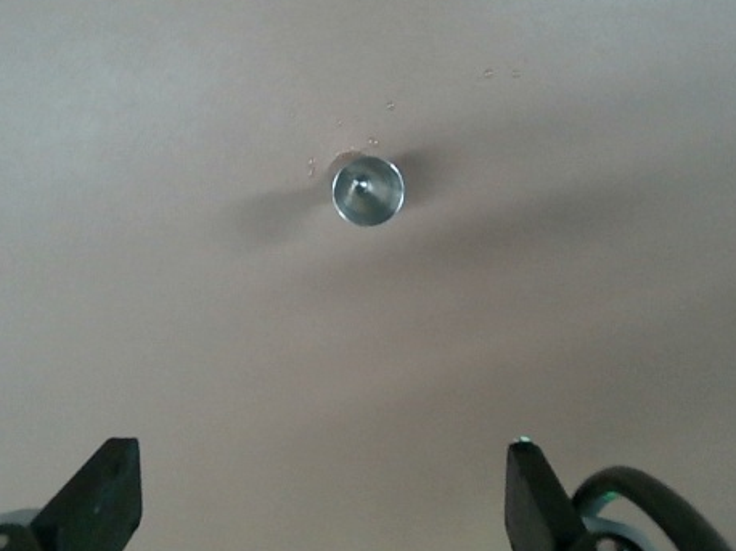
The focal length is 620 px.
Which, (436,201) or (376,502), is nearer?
(436,201)

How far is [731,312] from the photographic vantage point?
1.986 ft

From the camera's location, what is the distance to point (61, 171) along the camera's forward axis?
0.49 m

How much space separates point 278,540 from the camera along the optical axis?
0.60m

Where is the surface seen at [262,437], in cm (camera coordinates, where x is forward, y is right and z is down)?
(57.5, -9.6, 14.7)

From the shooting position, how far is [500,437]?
0.61 metres

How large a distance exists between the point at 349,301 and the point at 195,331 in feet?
0.45

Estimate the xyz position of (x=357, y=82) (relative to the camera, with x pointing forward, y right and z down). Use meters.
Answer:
(0.506, -0.009, -0.159)

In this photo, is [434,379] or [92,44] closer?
[92,44]

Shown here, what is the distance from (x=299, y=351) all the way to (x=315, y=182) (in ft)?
0.49

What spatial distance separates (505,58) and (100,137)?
34.0 cm

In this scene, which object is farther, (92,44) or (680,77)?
(680,77)

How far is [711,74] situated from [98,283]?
563mm

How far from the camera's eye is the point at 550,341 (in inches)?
23.15

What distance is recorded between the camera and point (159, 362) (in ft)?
1.79

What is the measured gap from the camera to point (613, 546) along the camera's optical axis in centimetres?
10.6

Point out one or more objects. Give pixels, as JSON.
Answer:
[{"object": "jigger", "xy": [368, 191]}]

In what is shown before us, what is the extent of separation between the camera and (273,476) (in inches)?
23.07
